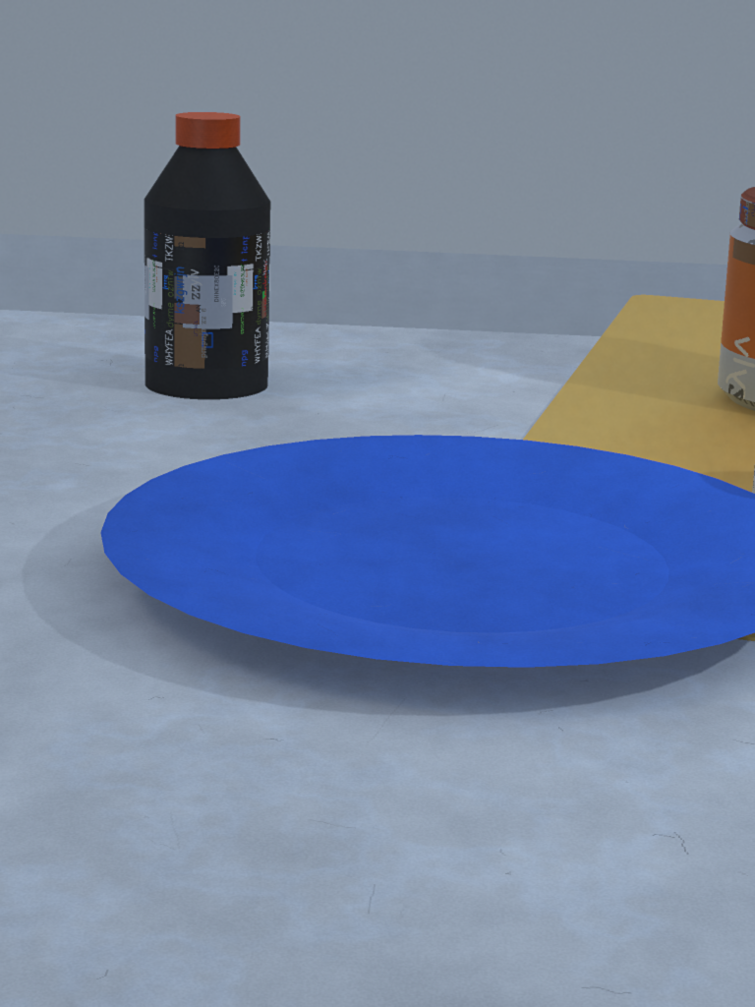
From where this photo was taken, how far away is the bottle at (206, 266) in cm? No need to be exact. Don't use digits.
ninety-one centimetres
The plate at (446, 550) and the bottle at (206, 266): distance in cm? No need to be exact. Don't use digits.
twenty-five centimetres
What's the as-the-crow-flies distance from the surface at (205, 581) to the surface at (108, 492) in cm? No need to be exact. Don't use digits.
fourteen centimetres
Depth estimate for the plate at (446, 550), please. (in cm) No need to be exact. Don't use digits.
seventy-one centimetres
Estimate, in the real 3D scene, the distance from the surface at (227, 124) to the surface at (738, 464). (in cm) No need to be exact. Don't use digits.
twenty-eight centimetres
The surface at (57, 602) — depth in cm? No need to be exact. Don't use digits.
sixty-six centimetres
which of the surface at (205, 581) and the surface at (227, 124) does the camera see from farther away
the surface at (227, 124)
